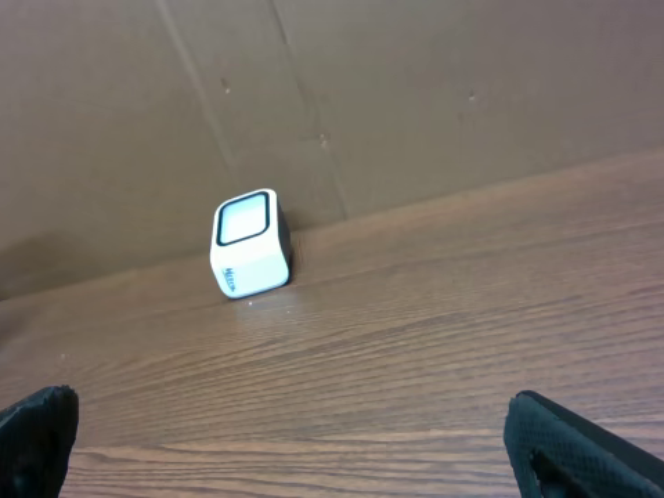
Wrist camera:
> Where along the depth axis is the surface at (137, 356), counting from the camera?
~50.2 centimeters
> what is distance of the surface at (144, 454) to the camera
~36.2 centimeters
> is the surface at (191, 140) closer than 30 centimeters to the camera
Nope
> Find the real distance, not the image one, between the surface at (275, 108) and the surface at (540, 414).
~56.1 centimeters
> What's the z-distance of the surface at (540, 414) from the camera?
~8.6 centimeters
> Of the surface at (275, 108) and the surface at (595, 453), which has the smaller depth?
The surface at (595, 453)
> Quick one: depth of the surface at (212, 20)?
~54.7 centimeters
